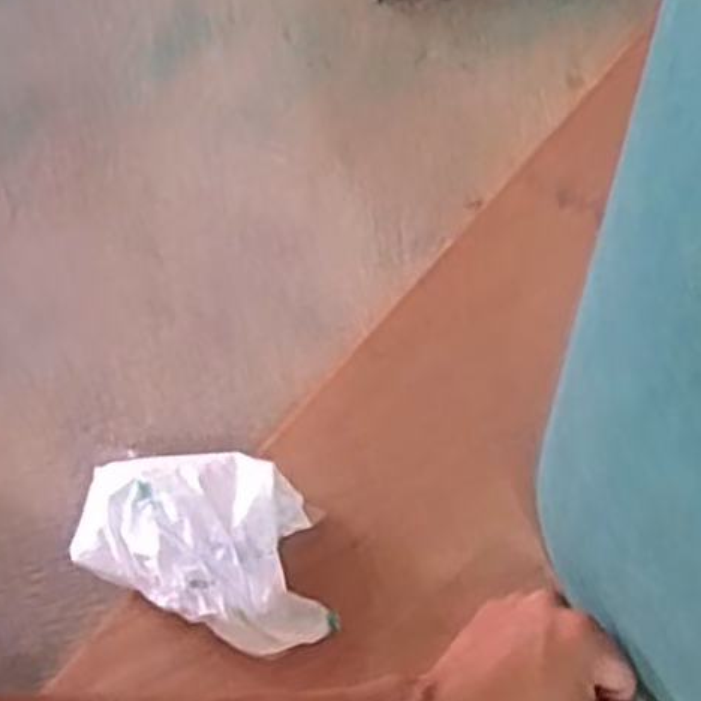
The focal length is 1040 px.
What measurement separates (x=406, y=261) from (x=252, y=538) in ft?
0.732

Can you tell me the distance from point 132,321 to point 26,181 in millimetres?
141

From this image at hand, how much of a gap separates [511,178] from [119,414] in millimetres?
292

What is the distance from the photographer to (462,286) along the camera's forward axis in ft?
2.138

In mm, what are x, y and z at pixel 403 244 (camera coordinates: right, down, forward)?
(36, -68, 689)

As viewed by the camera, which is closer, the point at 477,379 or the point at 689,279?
the point at 689,279

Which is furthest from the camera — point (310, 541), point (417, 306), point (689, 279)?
point (417, 306)

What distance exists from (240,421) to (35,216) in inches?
8.34

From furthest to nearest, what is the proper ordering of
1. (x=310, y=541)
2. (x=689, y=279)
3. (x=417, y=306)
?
1. (x=417, y=306)
2. (x=310, y=541)
3. (x=689, y=279)

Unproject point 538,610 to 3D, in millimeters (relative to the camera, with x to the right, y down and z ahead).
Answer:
(92, 128, 497)

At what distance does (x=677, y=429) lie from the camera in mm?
328

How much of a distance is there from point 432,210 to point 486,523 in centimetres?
22.4

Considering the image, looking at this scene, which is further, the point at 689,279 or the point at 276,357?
the point at 276,357

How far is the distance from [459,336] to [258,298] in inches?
5.24

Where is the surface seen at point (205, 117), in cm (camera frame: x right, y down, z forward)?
(-10.0, -16.2, 75.4)

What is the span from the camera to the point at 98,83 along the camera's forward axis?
784 millimetres

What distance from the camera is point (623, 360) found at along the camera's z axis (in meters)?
0.357

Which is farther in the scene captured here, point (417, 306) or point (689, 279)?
point (417, 306)

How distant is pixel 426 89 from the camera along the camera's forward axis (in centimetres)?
74.9

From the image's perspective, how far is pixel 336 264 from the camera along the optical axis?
0.684 m

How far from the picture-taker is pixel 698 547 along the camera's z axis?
14.12 inches

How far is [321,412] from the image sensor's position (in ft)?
2.046

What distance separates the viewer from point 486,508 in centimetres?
58.7
